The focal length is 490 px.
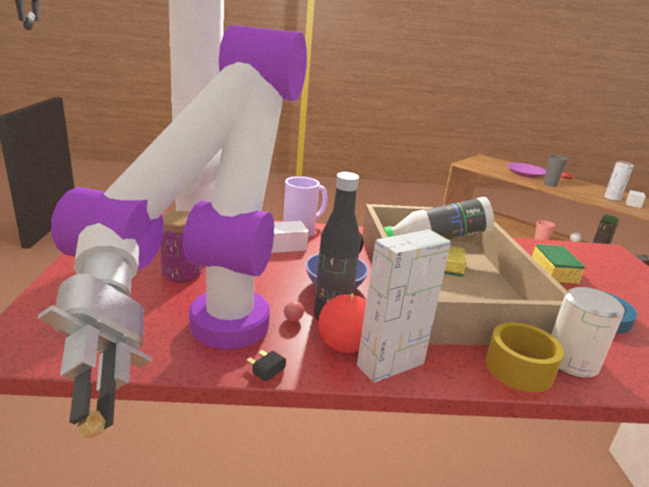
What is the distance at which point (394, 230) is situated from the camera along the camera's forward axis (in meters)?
0.948

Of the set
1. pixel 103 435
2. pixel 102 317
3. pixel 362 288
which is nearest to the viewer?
pixel 102 317

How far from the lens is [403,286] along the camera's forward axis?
23.30 inches

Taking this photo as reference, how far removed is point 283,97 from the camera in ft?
2.172

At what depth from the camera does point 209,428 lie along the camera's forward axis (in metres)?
1.539

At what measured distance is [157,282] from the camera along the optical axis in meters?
0.817

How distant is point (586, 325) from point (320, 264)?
37.2 centimetres

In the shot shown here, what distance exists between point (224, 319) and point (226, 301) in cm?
3.0

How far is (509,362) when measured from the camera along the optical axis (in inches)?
25.64

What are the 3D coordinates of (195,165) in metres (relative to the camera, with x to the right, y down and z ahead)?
(-0.164, -0.099, 0.621)

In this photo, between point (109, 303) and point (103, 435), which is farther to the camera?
point (103, 435)

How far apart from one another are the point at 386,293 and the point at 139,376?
1.071 ft

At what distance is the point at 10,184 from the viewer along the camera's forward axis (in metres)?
2.322

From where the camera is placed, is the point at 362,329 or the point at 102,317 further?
the point at 362,329

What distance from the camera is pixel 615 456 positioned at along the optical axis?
1572 mm

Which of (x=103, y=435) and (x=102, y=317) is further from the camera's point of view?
(x=103, y=435)

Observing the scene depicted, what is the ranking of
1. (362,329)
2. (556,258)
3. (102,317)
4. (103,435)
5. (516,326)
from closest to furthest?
(102,317), (362,329), (516,326), (556,258), (103,435)

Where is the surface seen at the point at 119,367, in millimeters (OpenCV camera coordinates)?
(-198, 120, 471)

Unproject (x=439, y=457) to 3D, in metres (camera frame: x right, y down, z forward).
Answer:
(0.358, 0.666, 1.519)

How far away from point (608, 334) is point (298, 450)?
1087mm

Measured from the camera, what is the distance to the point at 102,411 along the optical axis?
44.2cm

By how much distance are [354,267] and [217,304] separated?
20.3cm

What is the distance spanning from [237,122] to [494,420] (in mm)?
1476
